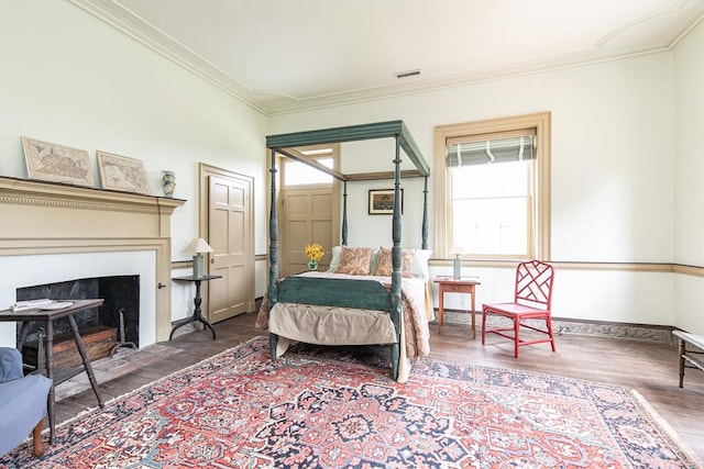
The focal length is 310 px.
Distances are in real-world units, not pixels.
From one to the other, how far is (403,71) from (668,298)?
13.8ft

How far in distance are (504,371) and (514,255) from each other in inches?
77.7

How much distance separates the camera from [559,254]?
3.95m

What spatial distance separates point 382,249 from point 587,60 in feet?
11.3

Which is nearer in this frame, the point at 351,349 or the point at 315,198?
the point at 351,349

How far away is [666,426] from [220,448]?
2.72 meters

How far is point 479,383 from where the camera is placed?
254 cm

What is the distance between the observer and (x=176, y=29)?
132 inches

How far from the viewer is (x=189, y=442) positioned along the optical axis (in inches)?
71.8

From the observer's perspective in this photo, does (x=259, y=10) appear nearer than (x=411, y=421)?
No

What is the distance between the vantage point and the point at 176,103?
3840mm

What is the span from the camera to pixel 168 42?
356 centimetres

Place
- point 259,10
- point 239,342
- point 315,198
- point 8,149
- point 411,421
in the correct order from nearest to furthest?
point 411,421, point 8,149, point 259,10, point 239,342, point 315,198

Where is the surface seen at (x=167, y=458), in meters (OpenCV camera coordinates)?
(-1.00, 1.22, 1.69)

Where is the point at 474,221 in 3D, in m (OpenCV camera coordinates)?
(1.76, -0.19, 4.46)

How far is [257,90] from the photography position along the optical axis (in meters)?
4.73

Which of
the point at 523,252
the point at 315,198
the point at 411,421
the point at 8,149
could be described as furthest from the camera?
the point at 315,198

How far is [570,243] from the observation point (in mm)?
3906

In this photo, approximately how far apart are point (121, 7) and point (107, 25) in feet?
0.92

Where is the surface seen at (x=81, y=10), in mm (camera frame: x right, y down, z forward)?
(-2520, -2094, 2898)

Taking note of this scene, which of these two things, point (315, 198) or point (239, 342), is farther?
point (315, 198)

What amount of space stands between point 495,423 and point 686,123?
3814mm

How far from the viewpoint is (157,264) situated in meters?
3.53
